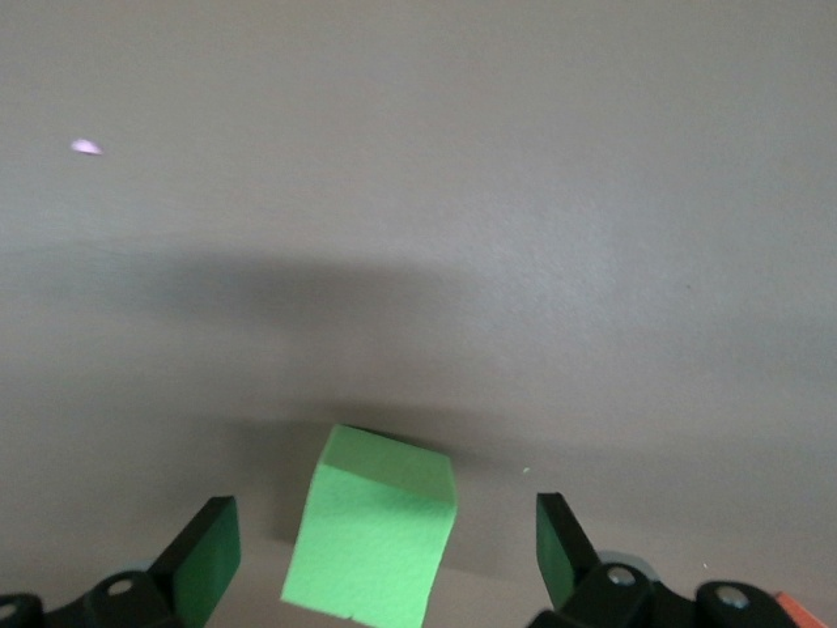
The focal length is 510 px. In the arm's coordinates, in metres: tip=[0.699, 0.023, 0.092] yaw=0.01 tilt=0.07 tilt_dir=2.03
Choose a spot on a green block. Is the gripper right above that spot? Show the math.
Green block: at (379, 516)
Spot straight below the gripper: (404, 424)
Offset right in the picture ≈ -0.006 m
Offset up in the picture ≈ -0.021 m
Picture right, in the arm's axes = (cos(yaw), sin(yaw)) = (cos(0.01), sin(0.01)) = (1.000, 0.010)
Picture up, in the arm's axes = (-sin(yaw), cos(yaw)) = (-0.010, 1.000)
Move = offset right · picture right + offset up · picture up = -0.006 · (1.000, 0.010) + (-0.021) · (-0.010, 1.000) = (-0.006, -0.021) m
New position = tip + move = (0.699, 0.023) + (-0.006, -0.021) = (0.693, 0.002) m
Length of the move = √((-0.006)² + (-0.021)²) = 0.022 m
Lined up (within 0.02 m)? 0.022 ≥ 0.02, so no
